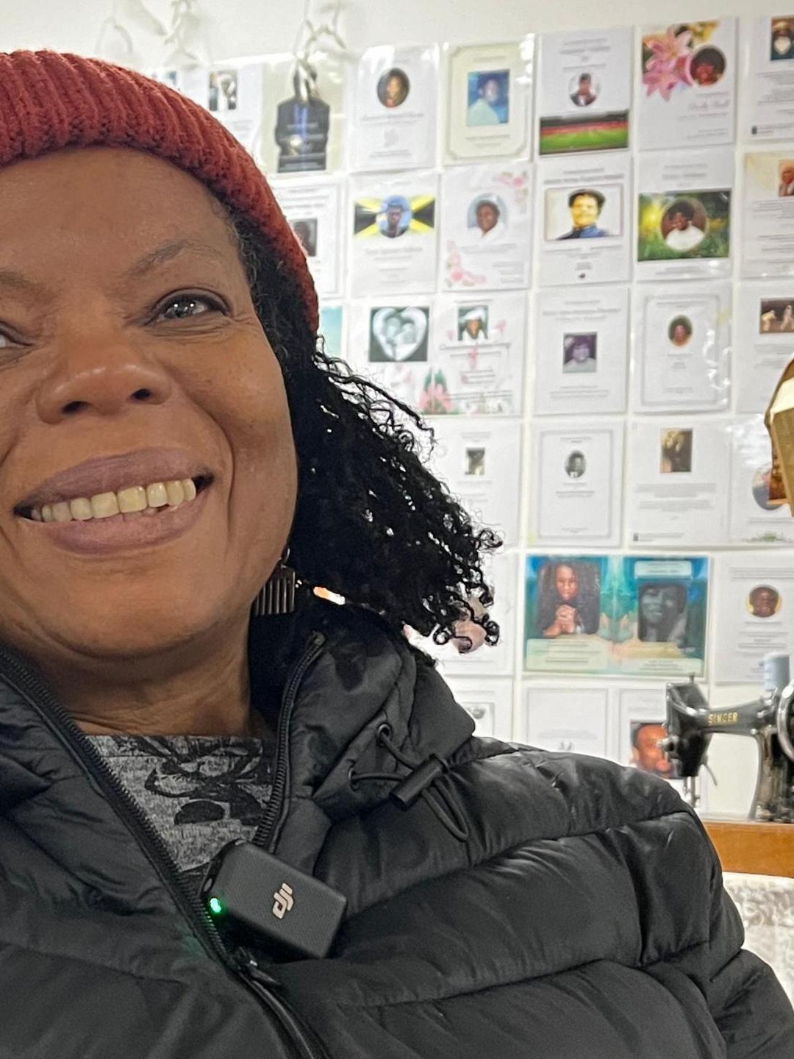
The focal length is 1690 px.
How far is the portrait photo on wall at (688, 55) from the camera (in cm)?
340.2
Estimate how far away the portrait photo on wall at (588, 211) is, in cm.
345.7
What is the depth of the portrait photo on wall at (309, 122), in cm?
361.9
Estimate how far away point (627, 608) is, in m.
3.393
